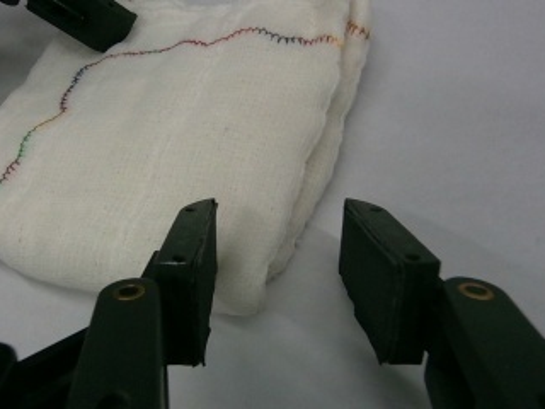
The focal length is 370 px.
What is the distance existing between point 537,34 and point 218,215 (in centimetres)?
14.6

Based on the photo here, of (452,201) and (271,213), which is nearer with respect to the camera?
(271,213)

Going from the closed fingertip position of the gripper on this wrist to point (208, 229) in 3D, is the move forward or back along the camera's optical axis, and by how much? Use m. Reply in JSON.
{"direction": "back", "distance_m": 0.032}

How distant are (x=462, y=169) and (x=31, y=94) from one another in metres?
0.18

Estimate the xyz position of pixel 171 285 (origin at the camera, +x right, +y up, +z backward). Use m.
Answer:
(-0.019, -0.015, -0.068)

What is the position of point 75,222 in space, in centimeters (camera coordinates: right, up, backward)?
(-6.0, -0.5, -10.9)

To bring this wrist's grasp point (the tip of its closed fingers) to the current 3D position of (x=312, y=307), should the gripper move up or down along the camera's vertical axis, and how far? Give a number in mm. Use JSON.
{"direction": "down", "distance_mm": 25}

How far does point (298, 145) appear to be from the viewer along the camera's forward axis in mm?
115

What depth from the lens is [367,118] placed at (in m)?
0.14

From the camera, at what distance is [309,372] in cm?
10.4

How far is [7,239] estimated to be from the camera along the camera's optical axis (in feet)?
0.37

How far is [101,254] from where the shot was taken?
0.10m

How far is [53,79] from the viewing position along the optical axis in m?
0.17

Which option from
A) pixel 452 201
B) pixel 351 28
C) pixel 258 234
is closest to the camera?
pixel 258 234

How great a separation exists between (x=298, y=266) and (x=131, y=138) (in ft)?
0.23

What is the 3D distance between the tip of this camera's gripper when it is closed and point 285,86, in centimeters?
5.0

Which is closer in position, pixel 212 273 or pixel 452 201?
pixel 212 273

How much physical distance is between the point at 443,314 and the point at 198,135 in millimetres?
82

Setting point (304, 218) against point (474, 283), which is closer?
point (474, 283)

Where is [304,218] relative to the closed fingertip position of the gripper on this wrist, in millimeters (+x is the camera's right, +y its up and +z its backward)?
(9, 2, -12)

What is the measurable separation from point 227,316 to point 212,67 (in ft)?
0.30

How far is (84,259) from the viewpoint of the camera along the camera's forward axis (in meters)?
0.10

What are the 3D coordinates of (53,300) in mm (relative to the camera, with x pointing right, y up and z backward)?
(-77, -34, -124)

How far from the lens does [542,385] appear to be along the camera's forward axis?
4.8 cm

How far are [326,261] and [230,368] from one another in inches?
1.71

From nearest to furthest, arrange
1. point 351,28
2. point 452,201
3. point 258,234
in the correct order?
point 258,234 → point 452,201 → point 351,28

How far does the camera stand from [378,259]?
0.07m
